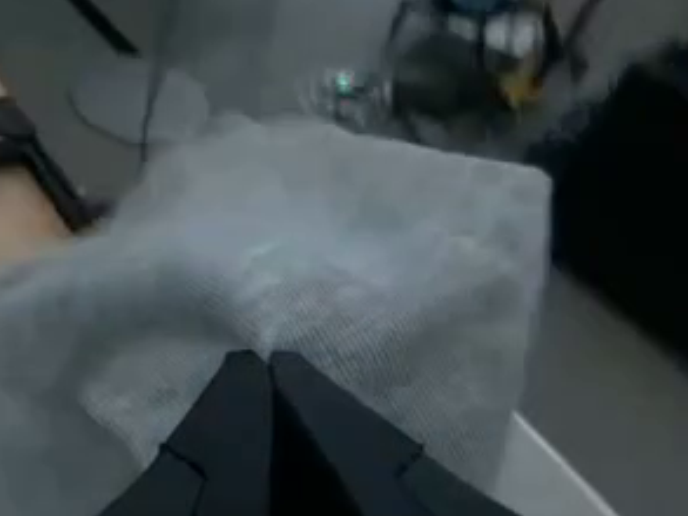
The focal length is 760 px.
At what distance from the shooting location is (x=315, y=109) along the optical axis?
206.3 cm

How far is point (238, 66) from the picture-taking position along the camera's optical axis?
81.89 inches

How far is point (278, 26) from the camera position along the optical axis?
90.55 inches

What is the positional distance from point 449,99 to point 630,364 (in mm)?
823

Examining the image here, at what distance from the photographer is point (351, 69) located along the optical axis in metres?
2.270

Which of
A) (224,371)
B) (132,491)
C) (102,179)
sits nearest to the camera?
(132,491)

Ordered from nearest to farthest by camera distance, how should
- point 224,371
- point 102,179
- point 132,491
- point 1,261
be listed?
point 132,491 < point 224,371 < point 1,261 < point 102,179

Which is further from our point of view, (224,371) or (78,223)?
(78,223)

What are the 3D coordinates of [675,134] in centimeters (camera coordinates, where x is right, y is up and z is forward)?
(66.8, 25.6, 173.1)

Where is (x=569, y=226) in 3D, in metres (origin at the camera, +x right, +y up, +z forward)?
(0.530, 0.078, 1.985)

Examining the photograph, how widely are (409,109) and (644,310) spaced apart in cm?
77.8

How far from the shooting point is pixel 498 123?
7.459ft

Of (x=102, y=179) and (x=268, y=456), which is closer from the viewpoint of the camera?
(x=268, y=456)

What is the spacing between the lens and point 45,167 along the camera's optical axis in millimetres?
628

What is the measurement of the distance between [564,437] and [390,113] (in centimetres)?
93.9

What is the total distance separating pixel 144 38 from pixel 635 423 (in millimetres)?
1547

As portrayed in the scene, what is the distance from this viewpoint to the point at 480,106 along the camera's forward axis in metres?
2.225

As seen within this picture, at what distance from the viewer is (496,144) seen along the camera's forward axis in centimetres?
219.6

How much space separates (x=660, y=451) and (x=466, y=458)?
70.69 inches

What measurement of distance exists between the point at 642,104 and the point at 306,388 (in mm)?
1796

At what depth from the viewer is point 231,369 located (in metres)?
0.096

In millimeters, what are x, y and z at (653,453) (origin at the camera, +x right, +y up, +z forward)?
(641, -416, 1776)
